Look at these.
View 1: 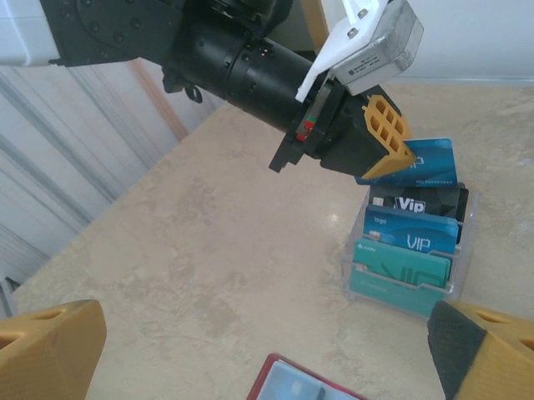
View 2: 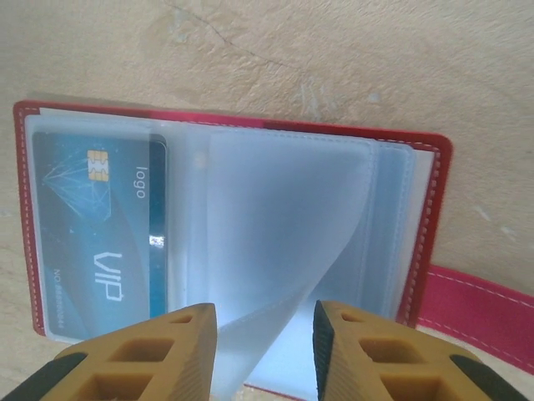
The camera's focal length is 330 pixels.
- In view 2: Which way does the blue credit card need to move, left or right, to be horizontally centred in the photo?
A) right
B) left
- A) right
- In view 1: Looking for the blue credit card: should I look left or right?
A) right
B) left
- A) right
